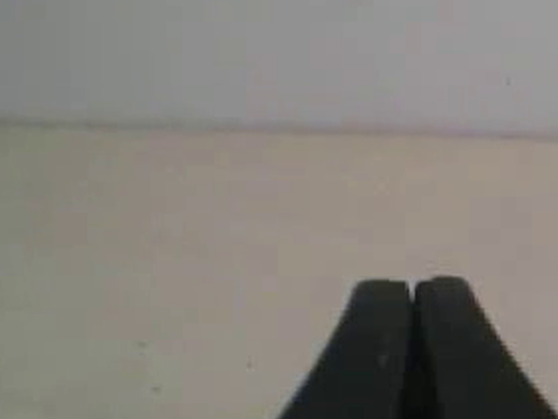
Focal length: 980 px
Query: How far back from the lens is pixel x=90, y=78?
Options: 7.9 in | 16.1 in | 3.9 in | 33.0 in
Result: 33.0 in
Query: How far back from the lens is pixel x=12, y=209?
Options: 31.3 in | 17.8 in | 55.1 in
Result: 31.3 in
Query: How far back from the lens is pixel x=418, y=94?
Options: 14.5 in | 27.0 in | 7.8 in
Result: 27.0 in
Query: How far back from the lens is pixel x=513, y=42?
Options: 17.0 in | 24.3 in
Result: 24.3 in
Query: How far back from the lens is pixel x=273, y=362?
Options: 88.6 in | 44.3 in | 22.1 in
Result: 22.1 in
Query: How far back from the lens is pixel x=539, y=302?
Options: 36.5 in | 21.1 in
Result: 21.1 in
